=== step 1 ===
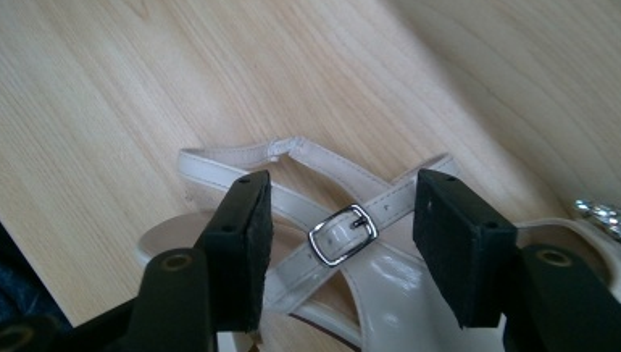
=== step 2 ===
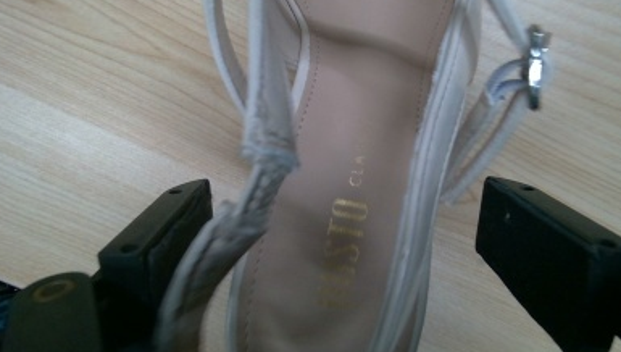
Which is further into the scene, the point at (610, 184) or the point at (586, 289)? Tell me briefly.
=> Farther: the point at (610, 184)
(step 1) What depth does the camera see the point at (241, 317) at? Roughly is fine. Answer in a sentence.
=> That's 7 cm.
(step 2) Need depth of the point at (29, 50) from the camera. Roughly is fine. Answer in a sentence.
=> I'd estimate 14 cm.
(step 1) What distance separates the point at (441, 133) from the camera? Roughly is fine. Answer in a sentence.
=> I'd estimate 16 cm.
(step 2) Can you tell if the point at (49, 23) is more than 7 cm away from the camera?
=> yep
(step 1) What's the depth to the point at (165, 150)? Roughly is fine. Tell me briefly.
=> 17 cm or so.
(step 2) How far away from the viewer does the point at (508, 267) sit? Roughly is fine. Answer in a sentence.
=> Its depth is about 8 cm.
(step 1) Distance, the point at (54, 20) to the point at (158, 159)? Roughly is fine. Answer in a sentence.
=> It comes to 9 cm.
